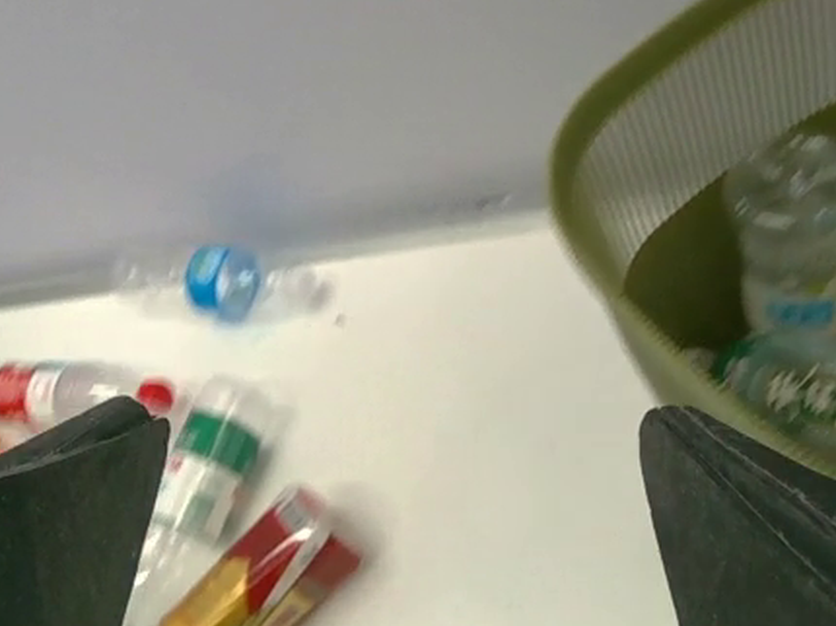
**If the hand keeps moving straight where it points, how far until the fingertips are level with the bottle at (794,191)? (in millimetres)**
226 millimeters.

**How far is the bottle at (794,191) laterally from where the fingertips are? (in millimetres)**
Approximately 189 millimeters right.

